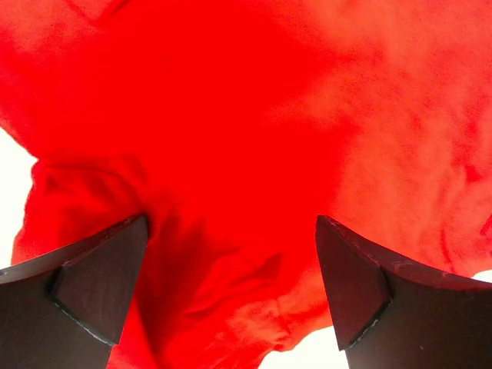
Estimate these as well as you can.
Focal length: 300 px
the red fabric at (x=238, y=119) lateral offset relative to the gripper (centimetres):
0.4 to the right
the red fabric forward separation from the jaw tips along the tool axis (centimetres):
2.9
